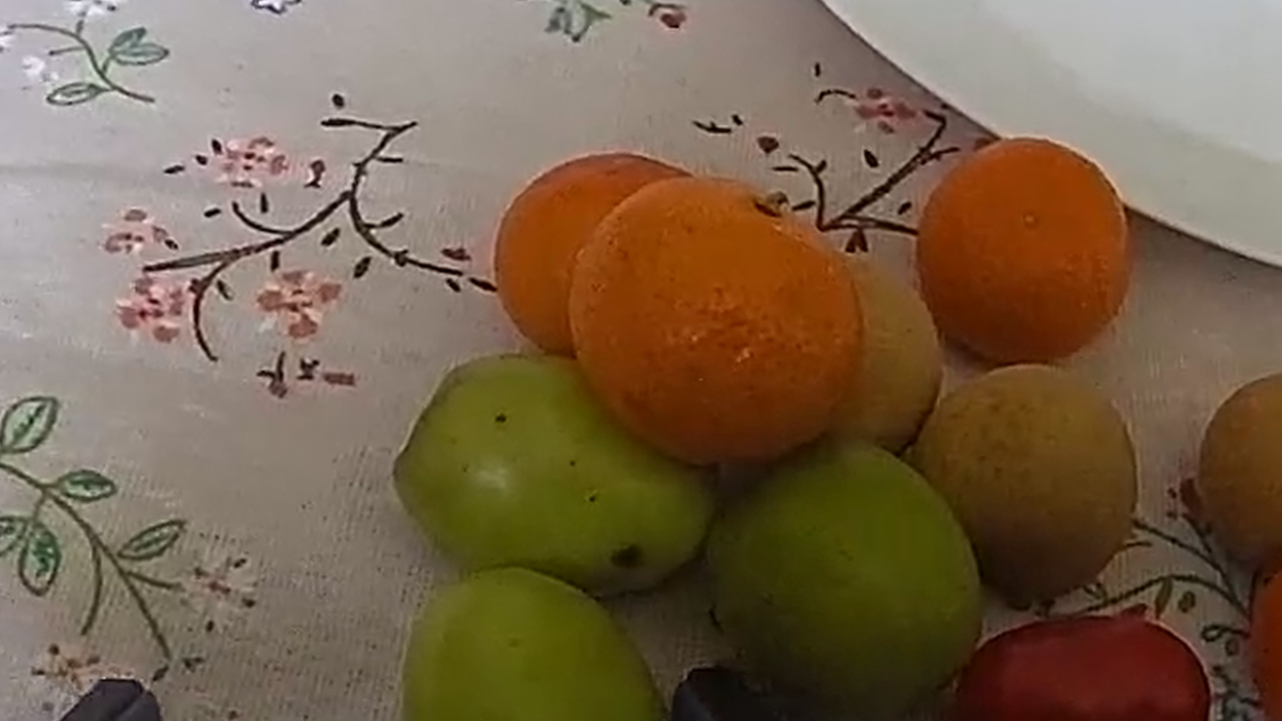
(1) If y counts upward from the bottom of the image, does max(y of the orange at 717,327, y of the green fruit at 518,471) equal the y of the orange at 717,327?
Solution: yes
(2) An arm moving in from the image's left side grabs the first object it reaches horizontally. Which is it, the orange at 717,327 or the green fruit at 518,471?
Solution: the green fruit
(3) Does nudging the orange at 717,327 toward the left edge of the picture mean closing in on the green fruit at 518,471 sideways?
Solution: yes
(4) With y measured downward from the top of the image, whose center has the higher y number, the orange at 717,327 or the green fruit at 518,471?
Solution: the green fruit
